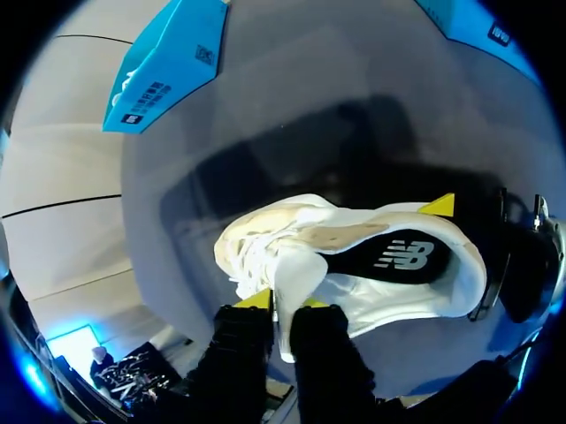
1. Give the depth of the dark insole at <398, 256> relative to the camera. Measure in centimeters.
Its depth is about 15.0 cm.
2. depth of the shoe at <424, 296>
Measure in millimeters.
The camera is 117 mm from the shoe at <424, 296>.
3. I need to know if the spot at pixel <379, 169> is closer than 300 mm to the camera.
Yes
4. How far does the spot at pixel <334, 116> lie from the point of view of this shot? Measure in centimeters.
Around 19.3 cm.
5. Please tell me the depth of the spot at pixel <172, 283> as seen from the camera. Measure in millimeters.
The camera is 408 mm from the spot at pixel <172, 283>.
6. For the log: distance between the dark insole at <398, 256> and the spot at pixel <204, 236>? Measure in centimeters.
Straight line: 29.9 cm.
